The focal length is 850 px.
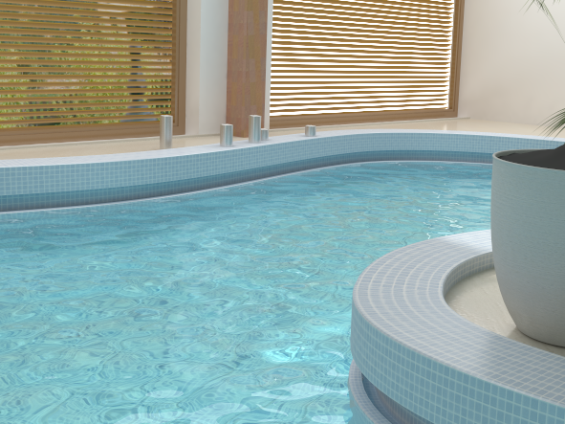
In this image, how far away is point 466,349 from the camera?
8.81 ft

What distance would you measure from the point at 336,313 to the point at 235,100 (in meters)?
5.37

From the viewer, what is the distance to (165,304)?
165 inches

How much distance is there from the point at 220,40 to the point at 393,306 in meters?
6.42

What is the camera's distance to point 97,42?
859cm

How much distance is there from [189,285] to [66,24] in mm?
4614

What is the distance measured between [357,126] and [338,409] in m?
8.02

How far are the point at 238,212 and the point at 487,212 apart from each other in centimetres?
201

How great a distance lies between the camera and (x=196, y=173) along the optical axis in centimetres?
717

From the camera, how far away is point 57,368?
133 inches

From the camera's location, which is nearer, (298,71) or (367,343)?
(367,343)

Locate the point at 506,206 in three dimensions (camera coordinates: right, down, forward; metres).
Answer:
(0.78, -0.02, 2.92)

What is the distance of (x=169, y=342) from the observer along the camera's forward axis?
3.68 meters

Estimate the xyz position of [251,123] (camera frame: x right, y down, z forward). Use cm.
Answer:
(-28, -83, 795)

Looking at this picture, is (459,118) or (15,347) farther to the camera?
(459,118)

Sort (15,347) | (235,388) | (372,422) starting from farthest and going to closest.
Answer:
(15,347) → (235,388) → (372,422)

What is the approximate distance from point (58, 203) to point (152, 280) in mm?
2149

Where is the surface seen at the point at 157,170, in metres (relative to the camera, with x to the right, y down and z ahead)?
(-0.99, -0.33, 6.84)

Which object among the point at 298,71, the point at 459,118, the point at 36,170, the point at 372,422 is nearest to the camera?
the point at 372,422

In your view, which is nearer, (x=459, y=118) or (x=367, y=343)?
(x=367, y=343)

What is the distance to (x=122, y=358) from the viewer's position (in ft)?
11.4

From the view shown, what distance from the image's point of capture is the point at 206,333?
379 cm

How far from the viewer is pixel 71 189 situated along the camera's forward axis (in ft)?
20.9
